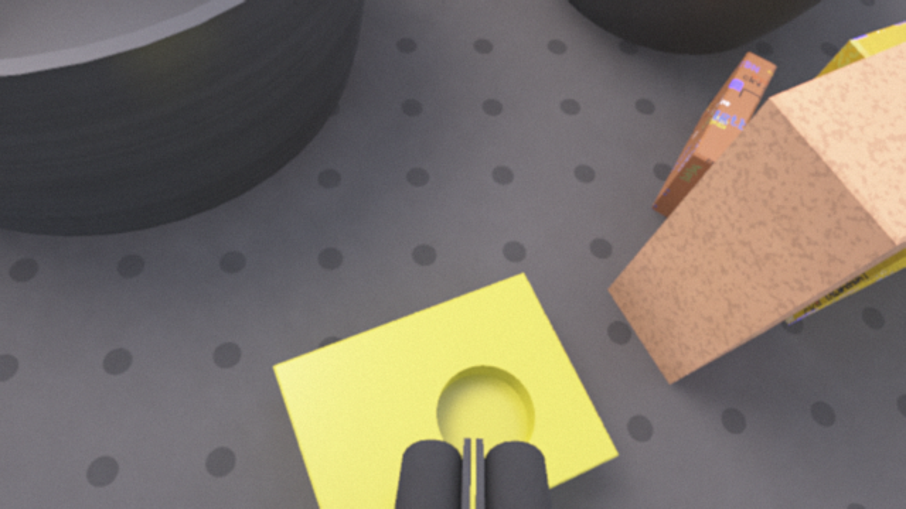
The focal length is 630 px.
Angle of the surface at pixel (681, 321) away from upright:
0°
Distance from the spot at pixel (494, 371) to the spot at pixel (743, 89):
12.8 centimeters
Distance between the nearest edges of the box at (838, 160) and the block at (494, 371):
3.3 centimeters
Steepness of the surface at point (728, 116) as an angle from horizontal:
0°
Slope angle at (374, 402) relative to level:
0°
